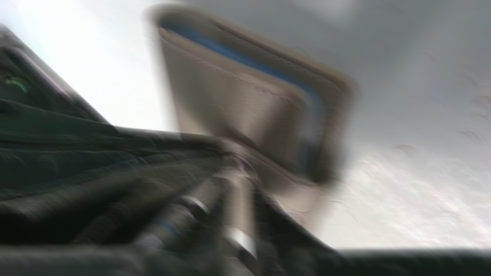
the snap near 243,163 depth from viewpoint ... 14 cm
